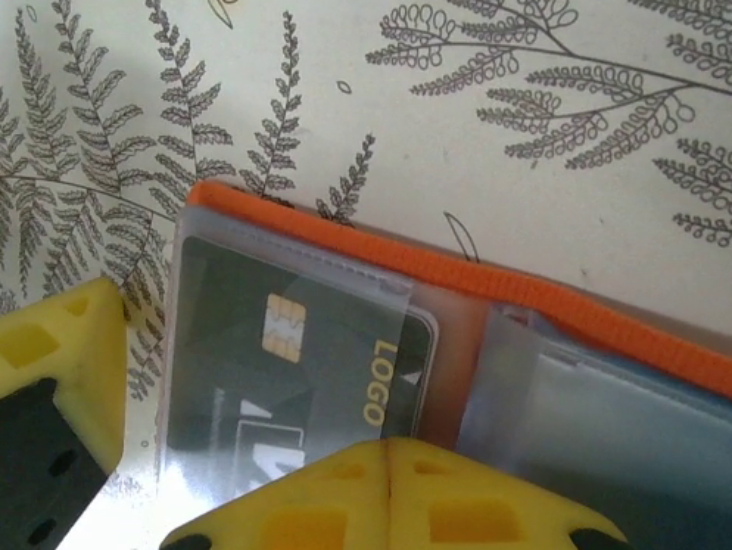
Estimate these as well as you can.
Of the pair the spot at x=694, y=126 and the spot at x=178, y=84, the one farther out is the spot at x=178, y=84.
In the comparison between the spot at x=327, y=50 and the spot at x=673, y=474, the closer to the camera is the spot at x=673, y=474.
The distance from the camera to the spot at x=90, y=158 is 0.141 m.
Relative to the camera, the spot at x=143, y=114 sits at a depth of 0.128 m.
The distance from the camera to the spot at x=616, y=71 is 0.077 m.
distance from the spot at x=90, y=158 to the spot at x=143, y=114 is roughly 0.023 m
